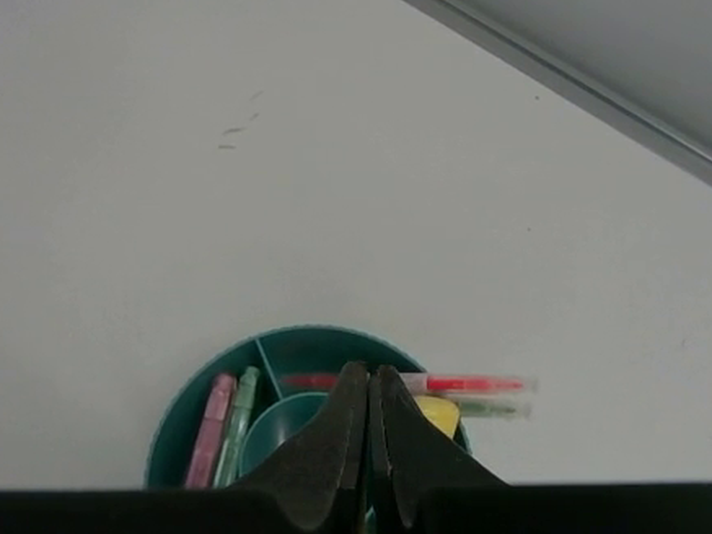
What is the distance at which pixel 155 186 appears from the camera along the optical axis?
471 mm

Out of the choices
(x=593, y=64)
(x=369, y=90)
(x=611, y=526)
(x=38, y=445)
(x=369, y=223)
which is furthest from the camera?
(x=593, y=64)

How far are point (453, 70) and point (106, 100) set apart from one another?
0.285 metres

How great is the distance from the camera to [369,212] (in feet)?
1.554

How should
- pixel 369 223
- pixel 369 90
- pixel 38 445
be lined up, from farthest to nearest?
pixel 369 90, pixel 369 223, pixel 38 445

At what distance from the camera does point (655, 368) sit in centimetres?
42.7

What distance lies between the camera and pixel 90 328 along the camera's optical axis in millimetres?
412

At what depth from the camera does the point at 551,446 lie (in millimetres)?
394

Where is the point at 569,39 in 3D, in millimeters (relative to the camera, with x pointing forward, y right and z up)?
(595, 199, 212)

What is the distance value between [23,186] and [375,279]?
258mm

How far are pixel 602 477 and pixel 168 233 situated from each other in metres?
0.328

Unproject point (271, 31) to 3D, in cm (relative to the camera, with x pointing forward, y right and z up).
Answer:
(56.3, -7.3, 20.4)

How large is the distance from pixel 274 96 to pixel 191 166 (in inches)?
3.71

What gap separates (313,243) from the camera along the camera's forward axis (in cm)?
45.6

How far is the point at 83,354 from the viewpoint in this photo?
0.403m

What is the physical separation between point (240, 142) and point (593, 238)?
27.8 centimetres

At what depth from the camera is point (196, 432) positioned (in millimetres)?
320

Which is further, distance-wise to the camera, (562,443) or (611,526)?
(562,443)

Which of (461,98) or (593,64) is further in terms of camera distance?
(593,64)

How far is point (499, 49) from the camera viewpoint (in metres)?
0.596

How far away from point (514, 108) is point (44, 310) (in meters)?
0.389

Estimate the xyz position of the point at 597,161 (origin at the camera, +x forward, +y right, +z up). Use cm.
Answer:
(51.5, 19.6, 8.5)

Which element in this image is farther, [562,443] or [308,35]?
[308,35]
